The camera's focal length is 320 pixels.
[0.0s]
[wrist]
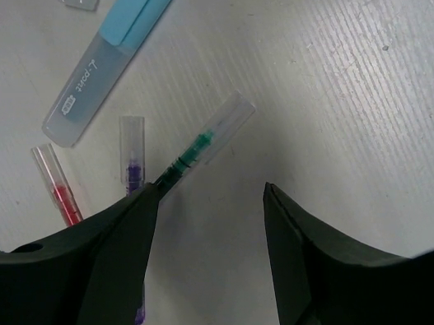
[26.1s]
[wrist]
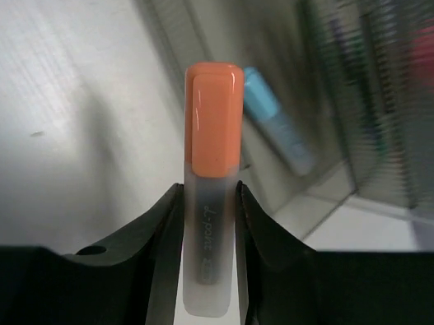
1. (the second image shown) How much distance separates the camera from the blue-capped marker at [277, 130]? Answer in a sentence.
The distance between the lens and the blue-capped marker at [277, 130] is 11.2 inches.
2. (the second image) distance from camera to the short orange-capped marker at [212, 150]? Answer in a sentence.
The short orange-capped marker at [212, 150] has a depth from the camera of 4.9 inches.
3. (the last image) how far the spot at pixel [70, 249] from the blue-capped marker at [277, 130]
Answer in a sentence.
The distance separating the spot at pixel [70, 249] and the blue-capped marker at [277, 130] is roughly 7.4 inches.
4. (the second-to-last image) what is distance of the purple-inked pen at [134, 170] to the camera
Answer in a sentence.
The camera sees the purple-inked pen at [134, 170] at a depth of 7.9 inches.
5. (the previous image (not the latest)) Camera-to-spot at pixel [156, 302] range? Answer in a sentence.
The spot at pixel [156, 302] appears at a camera distance of 8.8 inches.
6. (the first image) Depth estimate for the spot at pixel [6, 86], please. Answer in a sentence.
The camera is separated from the spot at pixel [6, 86] by 8.5 inches.
